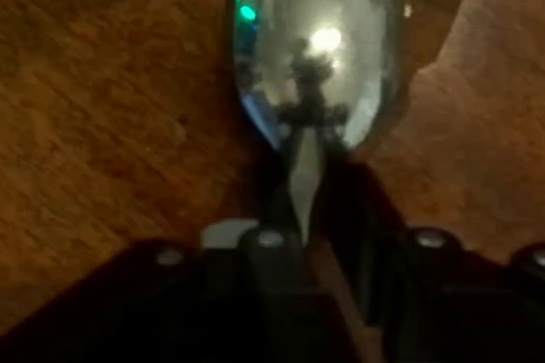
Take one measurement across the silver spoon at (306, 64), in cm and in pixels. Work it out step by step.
Real span ≈ 3.7 cm
Edges: (235, 66), (401, 62)
Span in the image = sqrt((401 - 235)^2 + (66 - 62)^2) = 166 px
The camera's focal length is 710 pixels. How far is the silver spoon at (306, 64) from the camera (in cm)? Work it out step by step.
Depth = focal length * real span / span in the image = 710 * 3.7 / 166 = 15.8 cm
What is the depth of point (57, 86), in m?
0.17
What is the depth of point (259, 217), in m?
0.14
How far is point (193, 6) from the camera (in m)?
0.17
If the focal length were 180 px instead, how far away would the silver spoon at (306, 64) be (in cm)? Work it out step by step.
Depth = focal length * real span / span in the image = 180 * 3.7 / 166 = 4.0 cm
